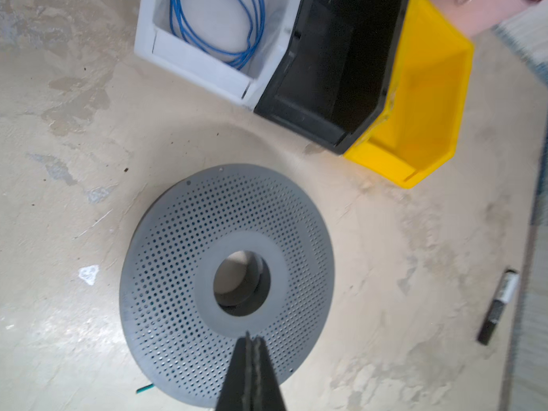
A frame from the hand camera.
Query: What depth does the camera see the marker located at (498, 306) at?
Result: 20.6 in.
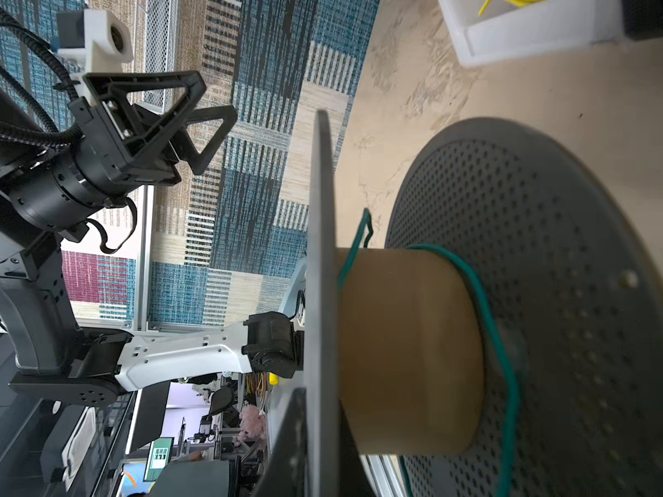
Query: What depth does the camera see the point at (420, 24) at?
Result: 14.9 in.
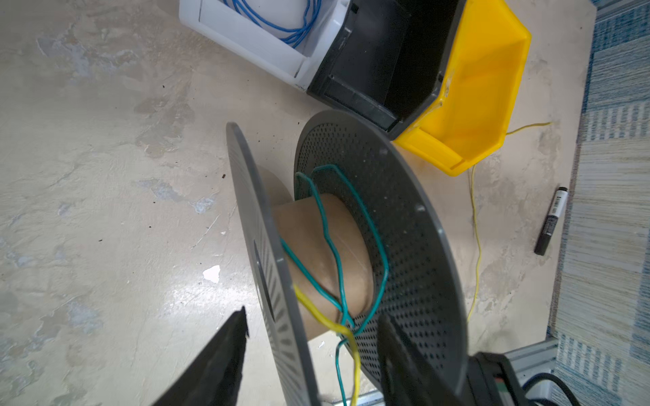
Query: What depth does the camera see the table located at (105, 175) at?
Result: 8.0 in.
